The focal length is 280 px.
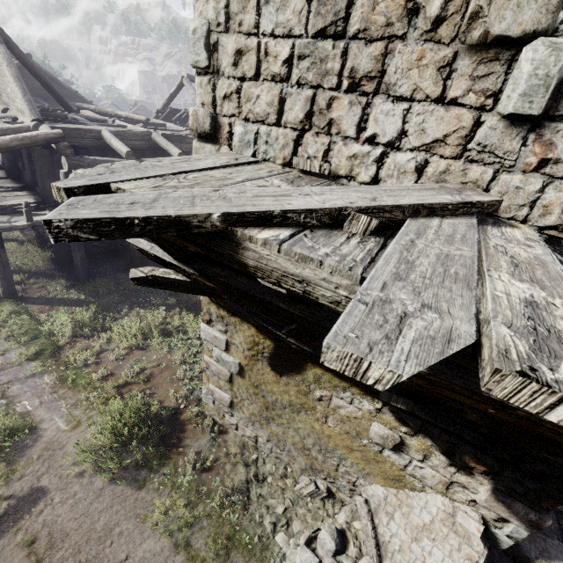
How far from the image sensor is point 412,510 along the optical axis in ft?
15.1

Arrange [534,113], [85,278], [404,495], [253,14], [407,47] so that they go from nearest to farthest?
1. [534,113]
2. [407,47]
3. [253,14]
4. [404,495]
5. [85,278]

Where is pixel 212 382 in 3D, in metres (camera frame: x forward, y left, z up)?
(6.52, 1.60, -2.33)

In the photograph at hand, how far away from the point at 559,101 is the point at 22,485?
31.8 ft

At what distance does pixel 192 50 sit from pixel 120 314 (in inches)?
395

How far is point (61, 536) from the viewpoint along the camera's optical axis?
498 centimetres

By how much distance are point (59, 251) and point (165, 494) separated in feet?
39.9

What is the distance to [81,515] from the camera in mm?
5246

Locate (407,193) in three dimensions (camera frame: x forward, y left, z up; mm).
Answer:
(2260, -1013, 703)

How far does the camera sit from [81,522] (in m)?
5.16

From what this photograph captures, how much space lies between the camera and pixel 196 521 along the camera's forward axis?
17.4ft

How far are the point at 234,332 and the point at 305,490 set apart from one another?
12.1ft

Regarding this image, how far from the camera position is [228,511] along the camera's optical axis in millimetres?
5508

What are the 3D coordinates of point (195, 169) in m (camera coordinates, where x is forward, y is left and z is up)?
(2.79, 0.85, 1.11)

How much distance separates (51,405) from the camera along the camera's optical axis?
278 inches

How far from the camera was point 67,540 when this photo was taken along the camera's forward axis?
493 centimetres

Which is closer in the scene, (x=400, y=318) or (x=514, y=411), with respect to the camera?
(x=400, y=318)

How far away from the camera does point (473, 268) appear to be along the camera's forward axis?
1.50m

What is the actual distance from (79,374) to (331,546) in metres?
7.71

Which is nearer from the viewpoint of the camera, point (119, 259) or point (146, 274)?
point (146, 274)

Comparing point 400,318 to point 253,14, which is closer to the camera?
point 400,318

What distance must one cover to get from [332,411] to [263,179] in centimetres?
399

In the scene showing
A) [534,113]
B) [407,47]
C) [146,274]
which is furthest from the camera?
[146,274]
